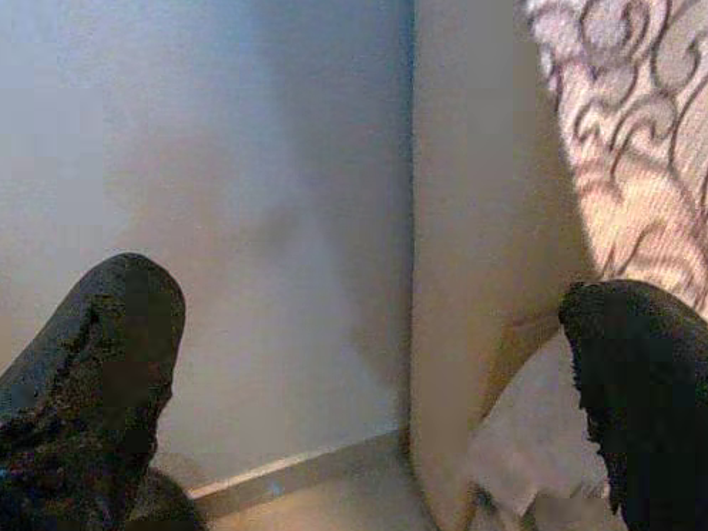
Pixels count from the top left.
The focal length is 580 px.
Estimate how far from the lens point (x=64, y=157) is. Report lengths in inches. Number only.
13.1
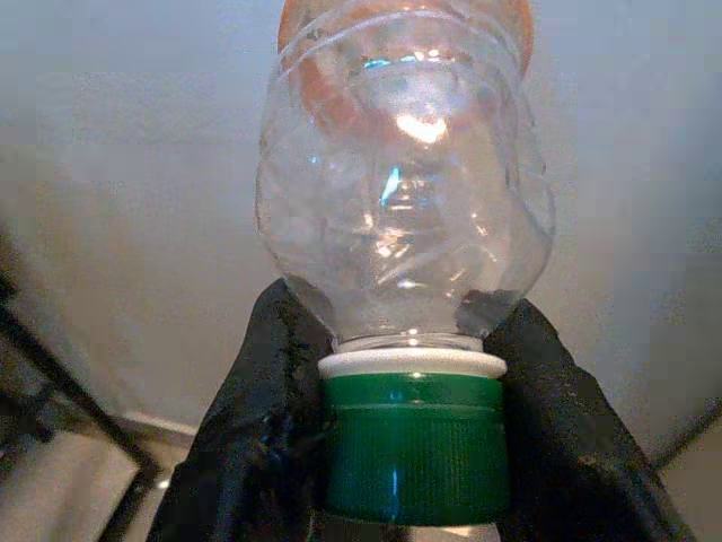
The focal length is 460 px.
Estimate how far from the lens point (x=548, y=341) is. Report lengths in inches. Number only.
2.9
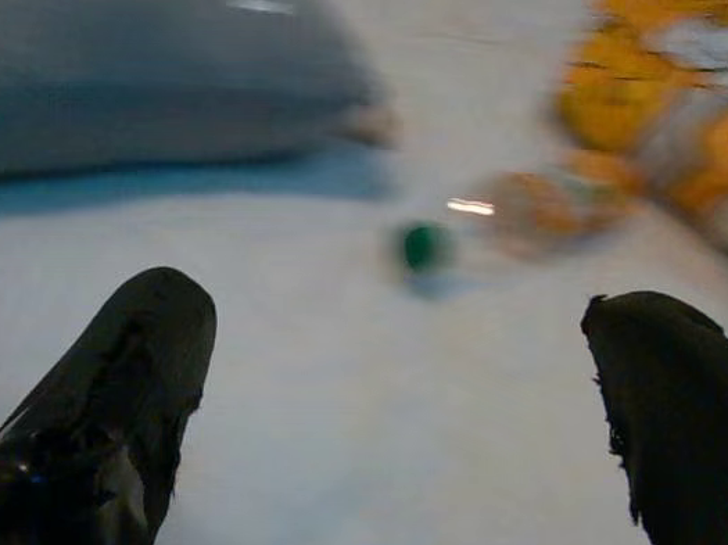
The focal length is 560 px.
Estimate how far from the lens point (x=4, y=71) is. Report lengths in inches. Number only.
12.5
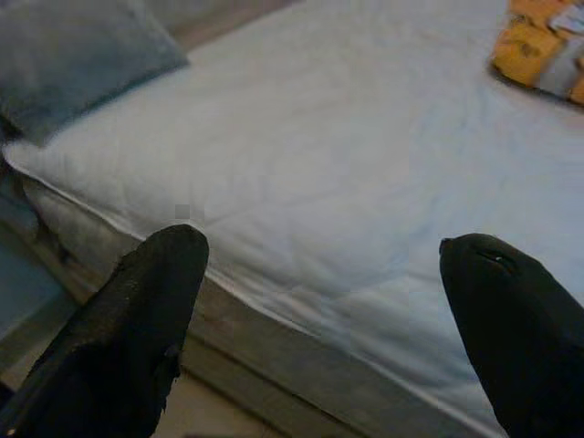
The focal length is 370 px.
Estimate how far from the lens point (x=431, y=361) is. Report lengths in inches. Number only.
13.6
